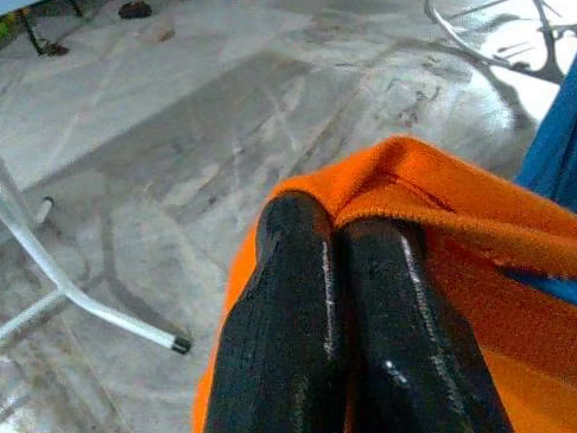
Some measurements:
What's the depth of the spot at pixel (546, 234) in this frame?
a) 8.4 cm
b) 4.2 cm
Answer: a
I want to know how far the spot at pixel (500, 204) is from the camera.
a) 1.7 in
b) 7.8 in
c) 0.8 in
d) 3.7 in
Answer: d
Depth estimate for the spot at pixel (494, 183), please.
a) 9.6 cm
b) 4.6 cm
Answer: a
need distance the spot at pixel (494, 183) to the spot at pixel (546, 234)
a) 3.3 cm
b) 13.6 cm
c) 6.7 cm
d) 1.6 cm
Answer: d
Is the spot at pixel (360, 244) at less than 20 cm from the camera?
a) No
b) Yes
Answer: b
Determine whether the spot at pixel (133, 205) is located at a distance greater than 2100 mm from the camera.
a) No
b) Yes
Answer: a
